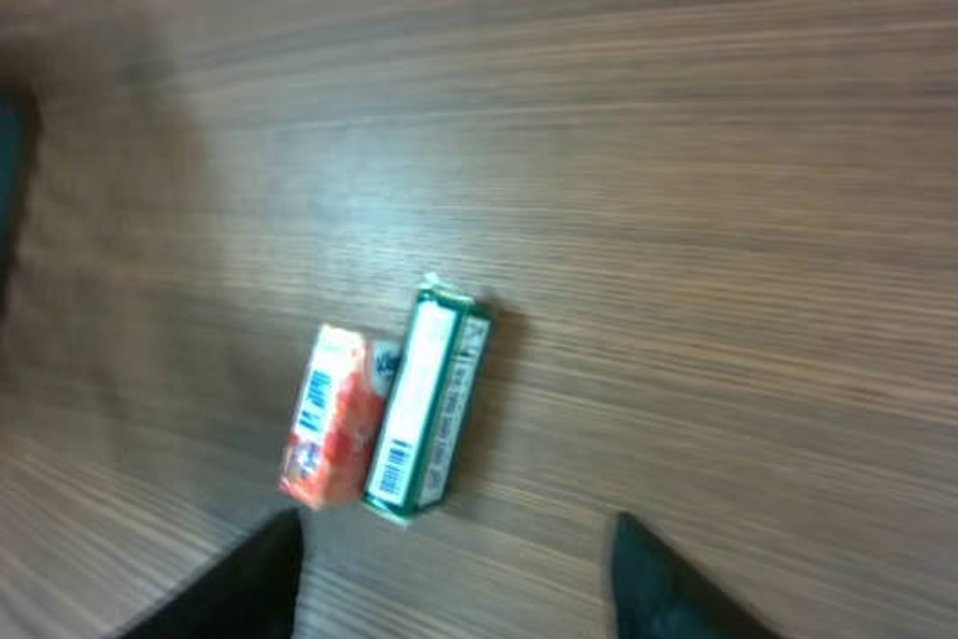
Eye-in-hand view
(1) Guess how far the green box at column 448, row 333 is from the lens. (in centimetres)
Solution: Roughly 23.8 centimeters
